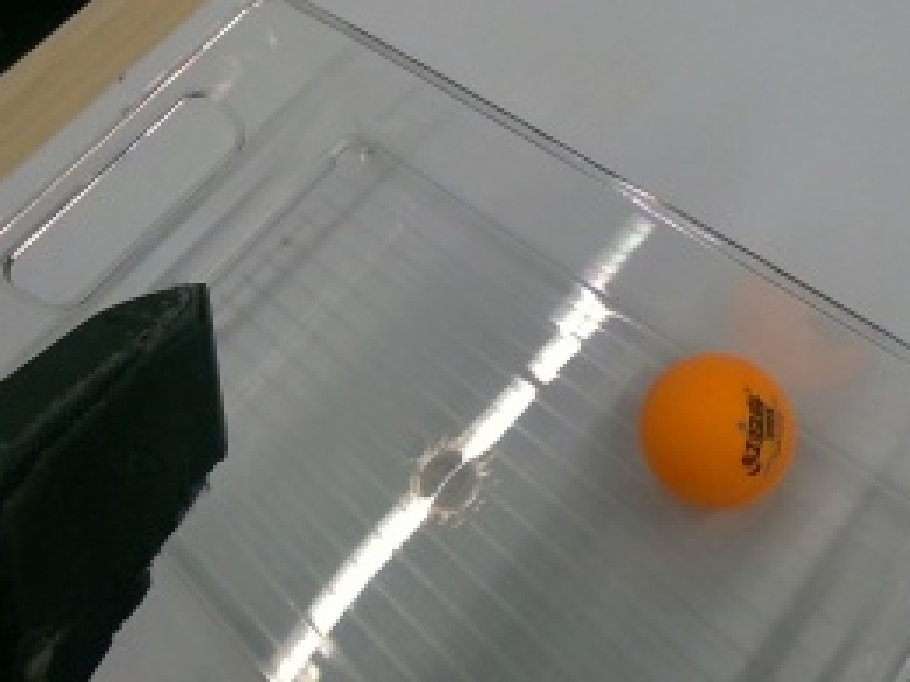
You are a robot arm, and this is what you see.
Prompt: For the longest reach from an image edge to the ball, should the arm enter from the right or left edge?
Response: left

Prompt: Which way should the ball slide to get closer to the centre of the photo, left or right?
Response: left

